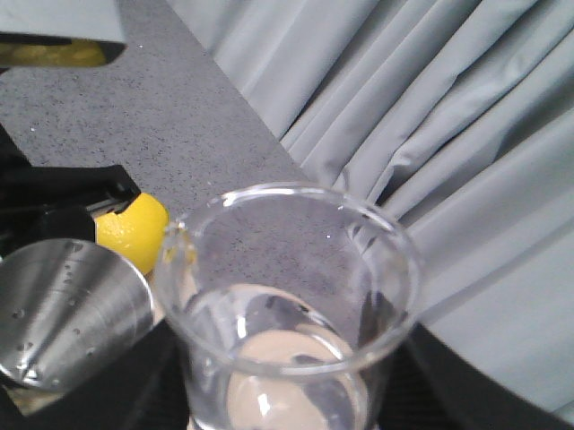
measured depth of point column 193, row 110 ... 609mm
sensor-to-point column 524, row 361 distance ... 550mm
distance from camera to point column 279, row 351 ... 118mm
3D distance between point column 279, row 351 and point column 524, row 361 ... 544mm
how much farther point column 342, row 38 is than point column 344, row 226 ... 506mm
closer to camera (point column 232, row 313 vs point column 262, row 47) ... Point column 232, row 313
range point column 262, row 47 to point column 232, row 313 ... 643mm
